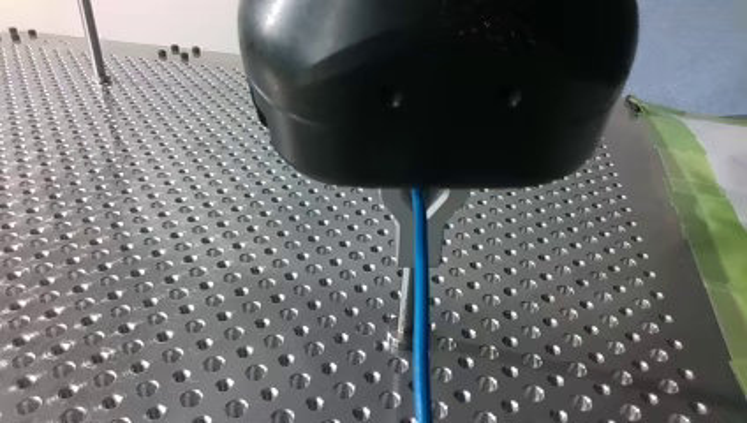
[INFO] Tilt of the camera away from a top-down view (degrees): 60
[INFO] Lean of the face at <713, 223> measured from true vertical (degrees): 89
